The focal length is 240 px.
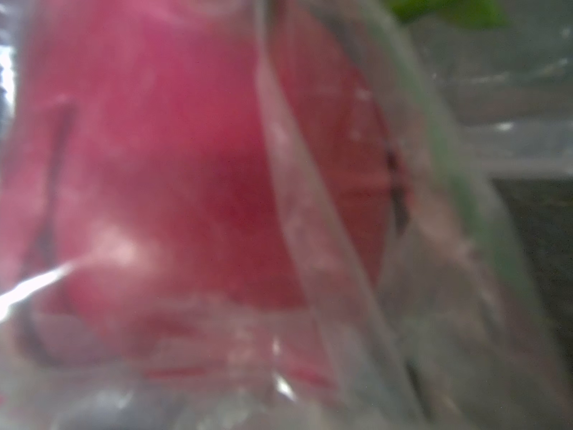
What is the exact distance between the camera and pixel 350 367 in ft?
0.214

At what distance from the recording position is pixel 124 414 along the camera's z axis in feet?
0.190

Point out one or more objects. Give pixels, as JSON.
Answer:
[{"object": "blurred dragon fruit", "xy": [162, 167]}]

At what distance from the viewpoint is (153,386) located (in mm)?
58

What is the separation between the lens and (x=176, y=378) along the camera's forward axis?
0.068m

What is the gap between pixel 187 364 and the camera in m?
0.076

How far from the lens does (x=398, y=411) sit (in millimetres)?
61

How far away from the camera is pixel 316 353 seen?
65 mm
